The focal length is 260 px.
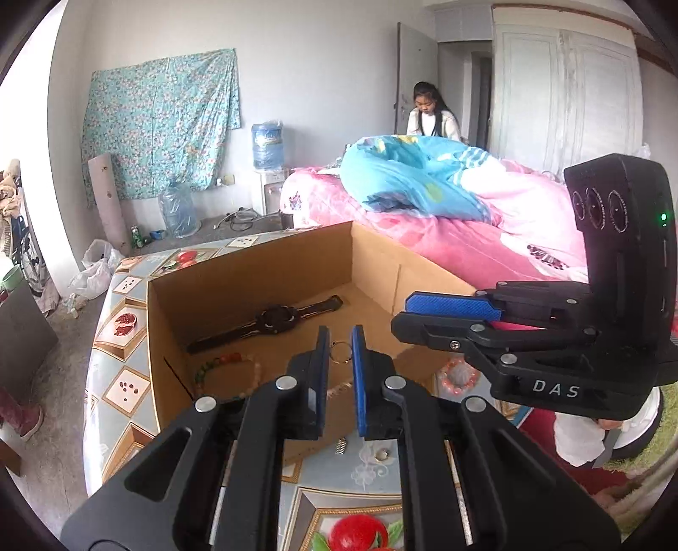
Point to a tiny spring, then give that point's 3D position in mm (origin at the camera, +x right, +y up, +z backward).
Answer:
(341,446), at (1, -170, -210)

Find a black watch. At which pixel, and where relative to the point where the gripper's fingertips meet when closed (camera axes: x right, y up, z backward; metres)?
(276,318), offset (-0.088, -0.031, -0.211)

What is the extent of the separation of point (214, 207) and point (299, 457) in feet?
7.131

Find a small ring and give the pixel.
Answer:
[340,353]

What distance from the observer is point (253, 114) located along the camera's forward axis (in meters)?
1.742

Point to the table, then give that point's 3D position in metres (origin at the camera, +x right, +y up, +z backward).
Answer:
(331, 475), at (-0.009, -0.188, -0.184)

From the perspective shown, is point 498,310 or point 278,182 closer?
point 498,310

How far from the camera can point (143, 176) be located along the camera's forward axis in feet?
4.844

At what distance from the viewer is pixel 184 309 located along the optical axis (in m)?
0.286

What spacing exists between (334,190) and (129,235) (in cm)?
178.3

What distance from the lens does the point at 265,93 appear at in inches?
66.59

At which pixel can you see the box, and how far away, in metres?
(254, 276), 0.331 metres

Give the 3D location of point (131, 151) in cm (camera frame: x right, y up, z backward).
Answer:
(-156.5, 88.9, -132.3)

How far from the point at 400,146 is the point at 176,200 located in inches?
64.66

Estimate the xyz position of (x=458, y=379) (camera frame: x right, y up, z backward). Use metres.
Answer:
(0.141, -0.132, -0.272)

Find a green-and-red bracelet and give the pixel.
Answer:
[220, 362]

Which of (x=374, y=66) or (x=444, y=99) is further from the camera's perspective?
(x=444, y=99)

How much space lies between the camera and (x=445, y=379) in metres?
0.270

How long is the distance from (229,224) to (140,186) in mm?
837

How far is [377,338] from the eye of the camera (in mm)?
332

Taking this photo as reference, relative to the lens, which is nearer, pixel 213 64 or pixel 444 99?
pixel 213 64

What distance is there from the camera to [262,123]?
169.3 centimetres

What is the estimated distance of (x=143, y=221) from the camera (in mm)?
1628
